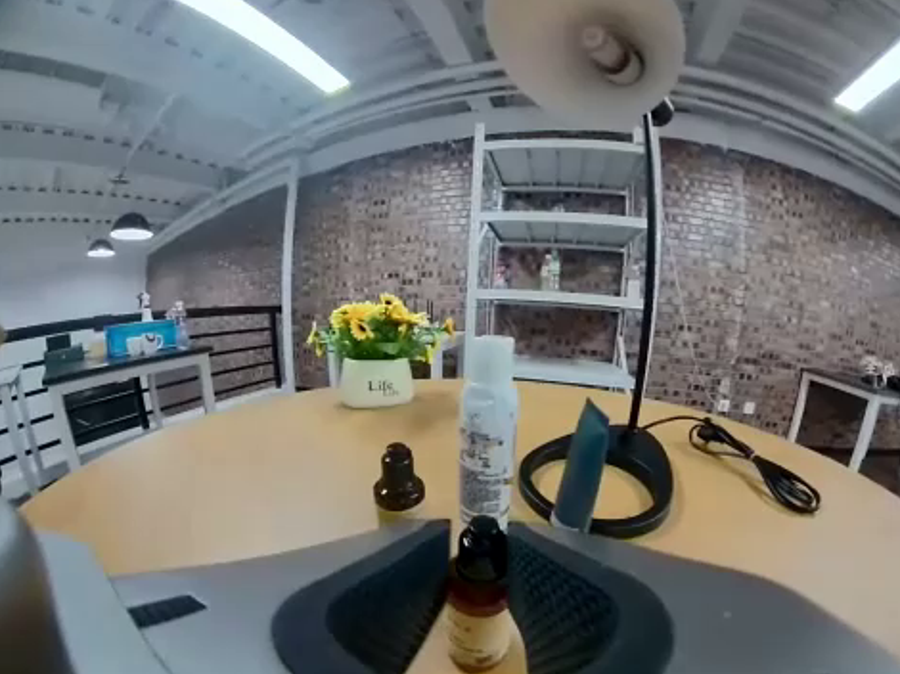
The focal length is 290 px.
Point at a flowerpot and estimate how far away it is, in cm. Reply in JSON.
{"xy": [376, 391], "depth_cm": 45.6}
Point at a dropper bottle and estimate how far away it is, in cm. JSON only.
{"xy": [481, 613], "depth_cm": 10.1}
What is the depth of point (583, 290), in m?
2.05
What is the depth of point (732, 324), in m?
1.78
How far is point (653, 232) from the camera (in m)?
0.28
